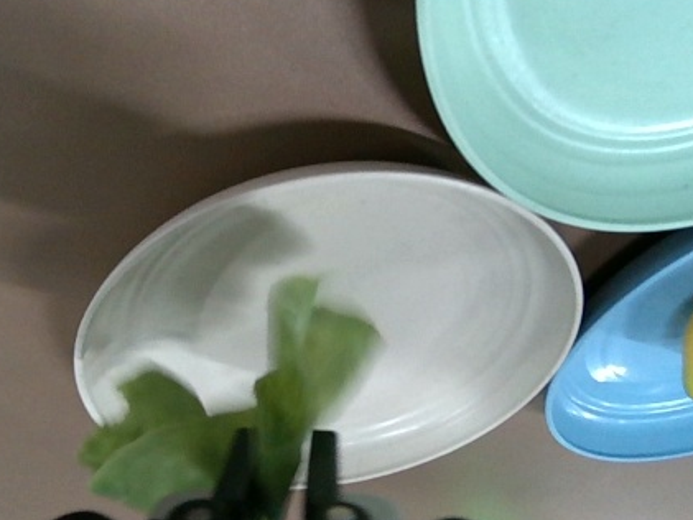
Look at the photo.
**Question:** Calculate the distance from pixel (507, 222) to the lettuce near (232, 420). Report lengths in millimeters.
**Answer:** Approximately 111 millimeters.

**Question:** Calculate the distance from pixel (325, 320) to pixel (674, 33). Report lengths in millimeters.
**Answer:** Approximately 131 millimeters.

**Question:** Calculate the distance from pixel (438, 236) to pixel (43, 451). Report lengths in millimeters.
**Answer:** Approximately 220 millimeters.

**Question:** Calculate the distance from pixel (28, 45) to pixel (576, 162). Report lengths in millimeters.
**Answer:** Approximately 166 millimeters.

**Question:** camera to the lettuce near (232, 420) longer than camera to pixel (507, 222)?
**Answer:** no

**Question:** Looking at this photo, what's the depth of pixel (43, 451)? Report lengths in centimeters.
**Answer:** Looks like 30.5 centimeters.

